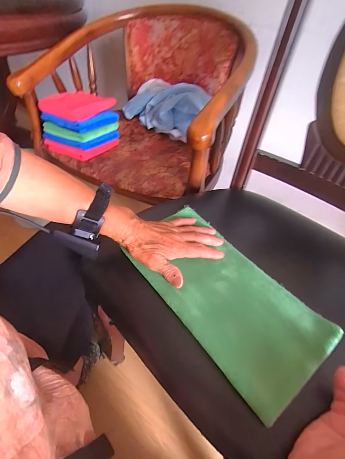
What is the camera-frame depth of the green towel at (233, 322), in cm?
37.9
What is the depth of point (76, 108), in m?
0.776
